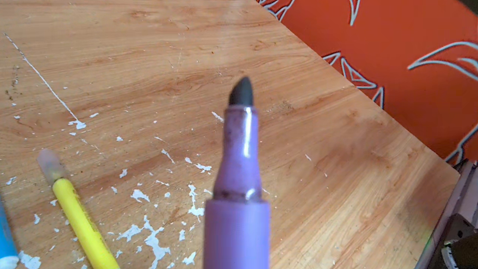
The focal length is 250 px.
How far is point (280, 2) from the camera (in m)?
0.724
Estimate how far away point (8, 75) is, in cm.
29.2
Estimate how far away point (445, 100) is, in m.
0.533
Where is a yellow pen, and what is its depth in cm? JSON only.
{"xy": [103, 262], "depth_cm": 20.0}
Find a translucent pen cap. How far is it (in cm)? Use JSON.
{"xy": [47, 159], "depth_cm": 23.8}
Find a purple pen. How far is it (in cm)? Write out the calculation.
Position in the image: (226, 233)
Opposite edges: (205, 237), (269, 238)
Span in the image = √((269 − 205)² + (238 − 237)²) = 64 px
Actual span ≈ 1.3 cm
Distance from the camera = focal length × actual span ÷ span in the image = 250 × 1.3 ÷ 64 = 5.1 cm
